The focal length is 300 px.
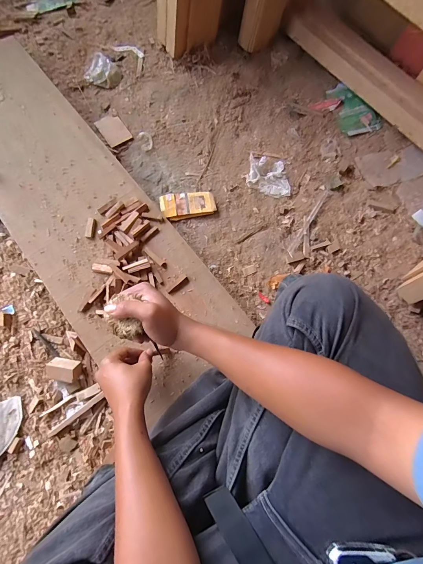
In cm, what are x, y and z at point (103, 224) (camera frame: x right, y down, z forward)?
(-22.9, -12.2, 64.4)

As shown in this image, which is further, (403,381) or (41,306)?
(41,306)

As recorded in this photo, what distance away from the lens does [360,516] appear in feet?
1.14

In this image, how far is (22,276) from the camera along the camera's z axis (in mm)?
657

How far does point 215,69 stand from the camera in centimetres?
81.7

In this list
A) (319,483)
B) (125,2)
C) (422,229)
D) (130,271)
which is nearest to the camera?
(319,483)

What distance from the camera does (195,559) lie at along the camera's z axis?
1.070 feet

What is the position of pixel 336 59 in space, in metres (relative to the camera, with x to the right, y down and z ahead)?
(0.318, -0.565, 0.775)

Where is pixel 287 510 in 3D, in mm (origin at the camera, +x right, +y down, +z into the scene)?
(88, 263, 351)

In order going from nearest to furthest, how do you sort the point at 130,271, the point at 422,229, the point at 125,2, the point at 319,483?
the point at 319,483 < the point at 130,271 < the point at 422,229 < the point at 125,2

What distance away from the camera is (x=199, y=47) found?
0.81 m

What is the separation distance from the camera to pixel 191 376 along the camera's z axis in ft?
1.86

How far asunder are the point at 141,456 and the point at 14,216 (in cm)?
55.0

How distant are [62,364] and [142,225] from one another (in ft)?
1.04

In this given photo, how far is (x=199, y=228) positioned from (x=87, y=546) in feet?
1.82

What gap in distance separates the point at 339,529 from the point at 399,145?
80.9 cm

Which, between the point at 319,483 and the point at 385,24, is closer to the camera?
the point at 319,483

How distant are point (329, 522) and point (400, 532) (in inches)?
3.06

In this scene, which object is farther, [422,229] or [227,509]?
[422,229]

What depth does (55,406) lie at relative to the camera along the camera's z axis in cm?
58.9

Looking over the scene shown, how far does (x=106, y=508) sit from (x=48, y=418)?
0.898 ft

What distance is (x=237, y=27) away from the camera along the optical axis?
0.80m

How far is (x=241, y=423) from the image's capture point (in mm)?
403
